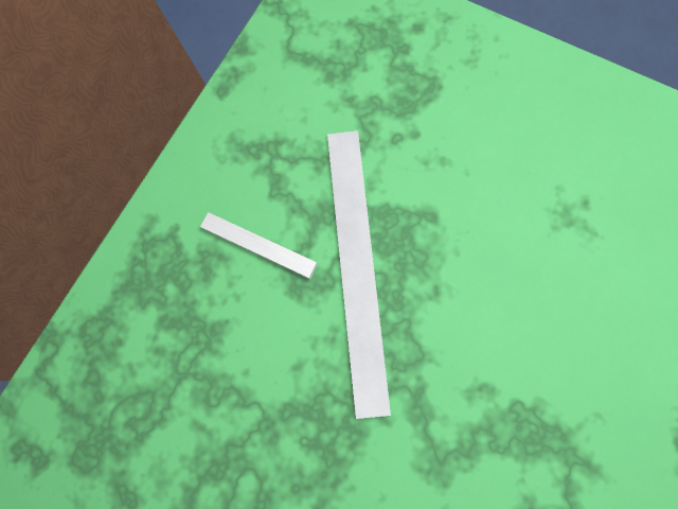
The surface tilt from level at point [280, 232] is 0 degrees.
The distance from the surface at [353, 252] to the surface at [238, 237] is 8.8 cm.
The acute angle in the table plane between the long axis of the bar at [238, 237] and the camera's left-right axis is 26 degrees.
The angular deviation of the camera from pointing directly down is 13 degrees.
